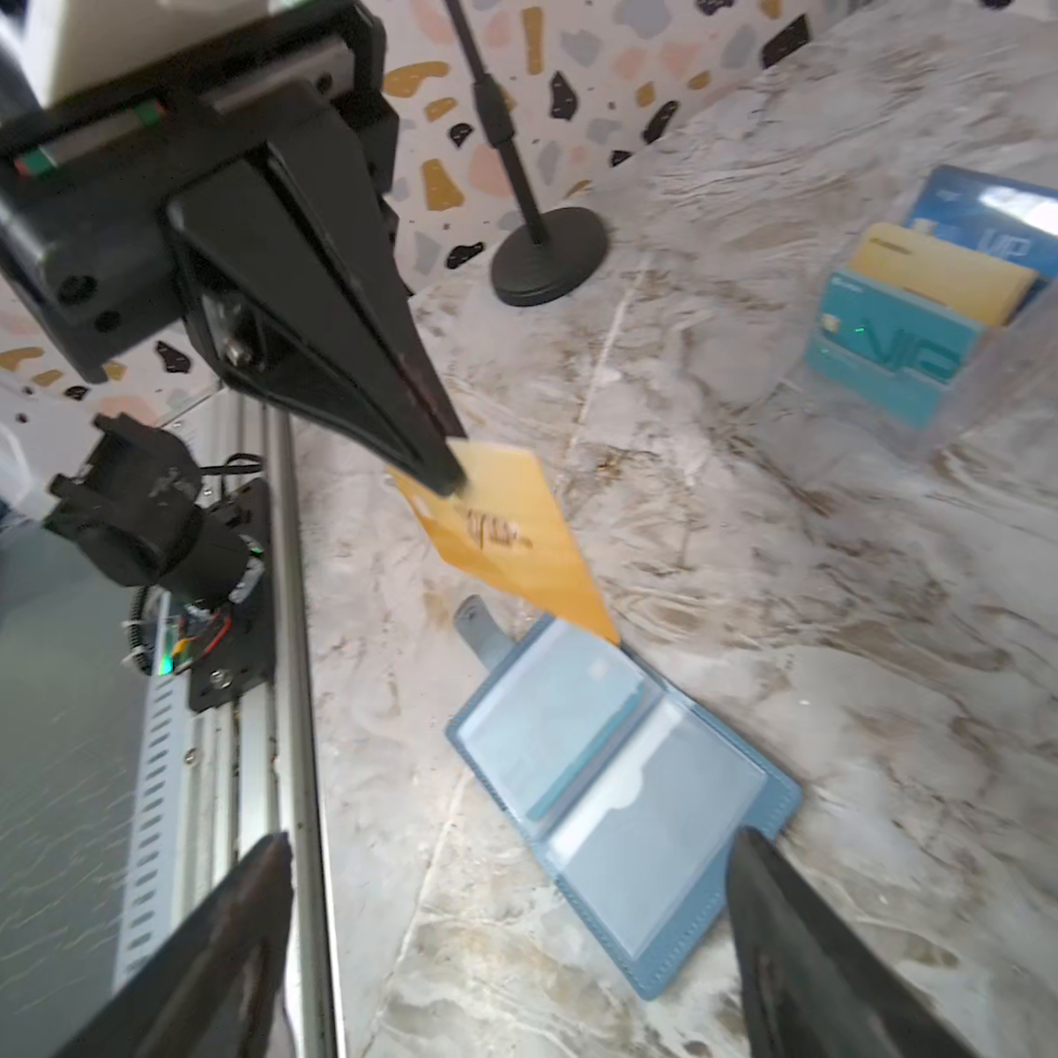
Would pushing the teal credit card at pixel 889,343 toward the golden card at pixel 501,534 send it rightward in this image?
no
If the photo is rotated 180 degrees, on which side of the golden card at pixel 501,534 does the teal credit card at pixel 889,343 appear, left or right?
left
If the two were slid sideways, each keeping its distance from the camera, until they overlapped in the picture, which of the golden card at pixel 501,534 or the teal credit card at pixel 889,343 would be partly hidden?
the teal credit card
